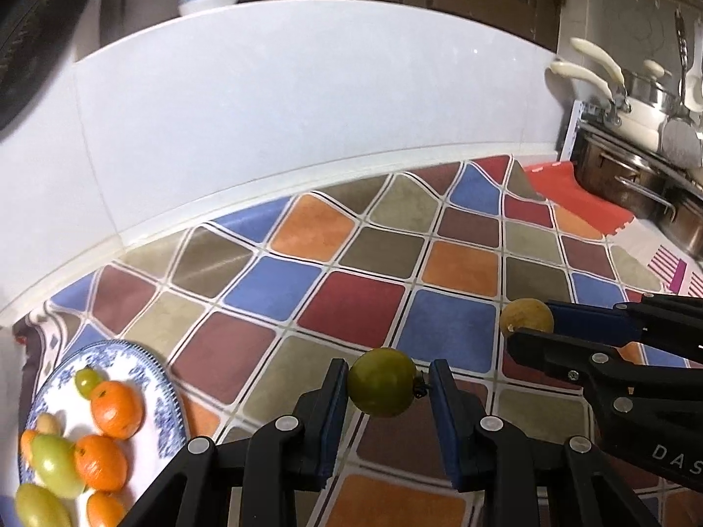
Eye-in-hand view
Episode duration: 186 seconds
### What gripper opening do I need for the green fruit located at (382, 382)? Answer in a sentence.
The green fruit located at (382, 382) measures 1.1 inches across.

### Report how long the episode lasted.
186 seconds

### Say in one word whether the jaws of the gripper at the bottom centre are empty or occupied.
Occupied

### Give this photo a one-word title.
Kitchen

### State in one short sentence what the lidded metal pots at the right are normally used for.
They are normally used for cooking food.

